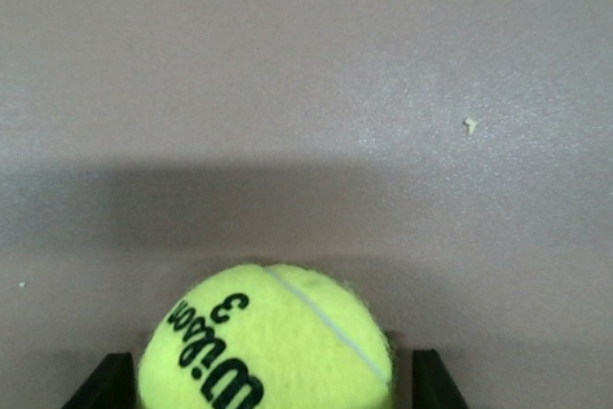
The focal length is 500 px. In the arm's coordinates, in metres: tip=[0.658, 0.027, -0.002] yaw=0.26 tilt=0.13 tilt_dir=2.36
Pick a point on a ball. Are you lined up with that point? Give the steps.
Ball: at (267, 383)
Where the gripper would land: (274, 366)
Offset right in the image ≈ 0.004 m
Offset up in the image ≈ 0.014 m (measured in the arm's xy plane; from this camera angle, the point appears below the landing spot)
Image right, in the arm's axes = (cos(yaw), sin(yaw)) = (cos(0.26), sin(0.26)) = (0.966, 0.257)
Image up, in the arm's axes = (-sin(yaw), cos(yaw)) = (-0.257, 0.966)
Move = offset right × image right + offset up × image up = 0.004 × (0.966, 0.257) + 0.014 × (-0.257, 0.966) = (0.000, 0.015) m
Goal = tip + move = (0.658, 0.027) + (0.000, 0.015) = (0.658, 0.042) m
Distance to move = √(0.000² + 0.015²) = 0.015 m
Lined up (within 0.02 m)? 0.015 < 0.02, so yes
